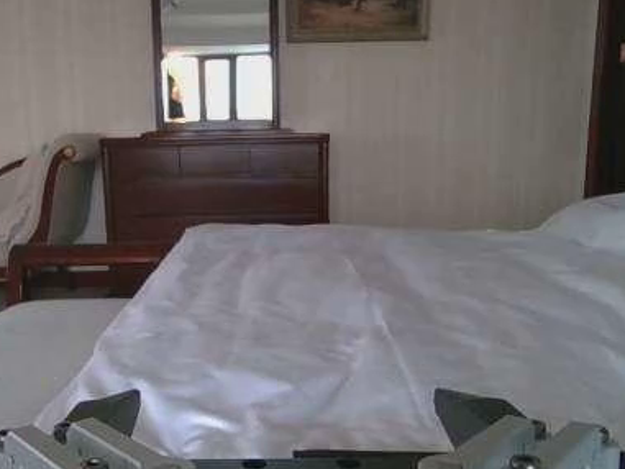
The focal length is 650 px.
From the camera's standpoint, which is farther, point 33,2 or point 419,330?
point 33,2

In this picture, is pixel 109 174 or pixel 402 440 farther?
pixel 109 174

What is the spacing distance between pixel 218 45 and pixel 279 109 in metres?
0.483

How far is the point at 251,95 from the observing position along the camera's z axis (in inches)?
142.90

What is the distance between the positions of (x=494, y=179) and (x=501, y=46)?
740mm

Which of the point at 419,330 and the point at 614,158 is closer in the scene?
the point at 419,330

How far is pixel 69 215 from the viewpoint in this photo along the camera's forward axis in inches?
125.04

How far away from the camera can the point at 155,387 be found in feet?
2.252

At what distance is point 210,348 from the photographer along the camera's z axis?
80.6cm

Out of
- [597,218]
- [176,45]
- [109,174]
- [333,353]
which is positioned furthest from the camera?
[176,45]

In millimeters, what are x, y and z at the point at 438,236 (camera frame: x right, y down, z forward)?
(318, 8, 1688)

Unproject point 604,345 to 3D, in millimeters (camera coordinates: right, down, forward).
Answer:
(377, 145, 872)

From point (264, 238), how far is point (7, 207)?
2.131 m

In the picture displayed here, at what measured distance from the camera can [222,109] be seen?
362.7 cm

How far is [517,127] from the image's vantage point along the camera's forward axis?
3.827 metres

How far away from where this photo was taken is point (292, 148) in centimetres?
327.7

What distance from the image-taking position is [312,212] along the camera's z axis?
3346mm

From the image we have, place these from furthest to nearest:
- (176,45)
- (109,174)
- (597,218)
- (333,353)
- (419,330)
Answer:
(176,45)
(109,174)
(597,218)
(419,330)
(333,353)

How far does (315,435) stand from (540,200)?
3565 mm

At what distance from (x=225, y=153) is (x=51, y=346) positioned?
6.637ft

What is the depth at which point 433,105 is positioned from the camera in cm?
376.6

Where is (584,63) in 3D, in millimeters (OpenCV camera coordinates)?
(1520, -960, 3813)

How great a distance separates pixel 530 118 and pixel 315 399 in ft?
11.405
